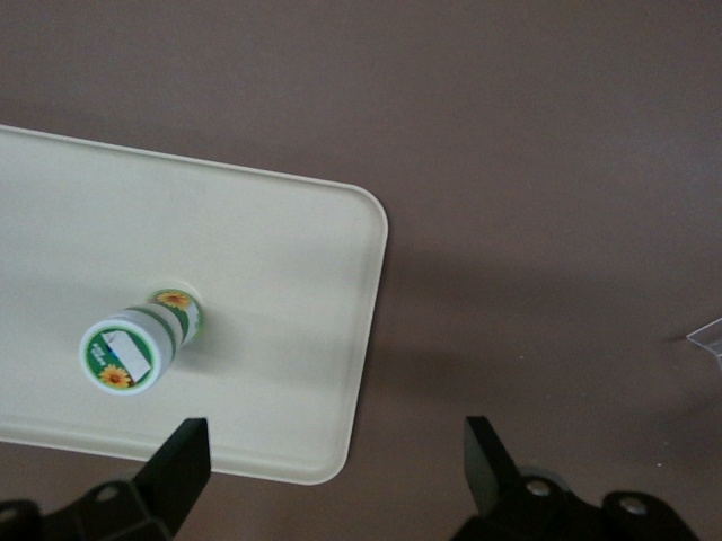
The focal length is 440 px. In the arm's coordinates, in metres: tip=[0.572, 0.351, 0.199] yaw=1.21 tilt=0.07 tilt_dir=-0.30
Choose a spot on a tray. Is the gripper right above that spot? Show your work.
Tray: pixel (106, 224)
Where the gripper would land: (354, 285)
Offset right in the picture ≈ -0.198 m
Offset up in the picture ≈ 0.056 m
Picture right, in the arm's axes = (cos(yaw), sin(yaw)) = (cos(1.21), sin(1.21)) = (0.353, 0.936)
Picture up, in the arm's axes = (-sin(yaw), cos(yaw)) = (-0.936, 0.353)
Move = offset right * picture right + offset up * picture up = -0.198 * (0.353, 0.936) + 0.056 * (-0.936, 0.353) = (-0.122, -0.166) m
New position = tip + move = (0.572, 0.351) + (-0.122, -0.166) = (0.450, 0.185) m
Distance to move = sqrt((-0.122)^2 + (-0.166)^2) = 0.206 m
Lined up (within 0.02 m)? 0.206 >= 0.02, so no
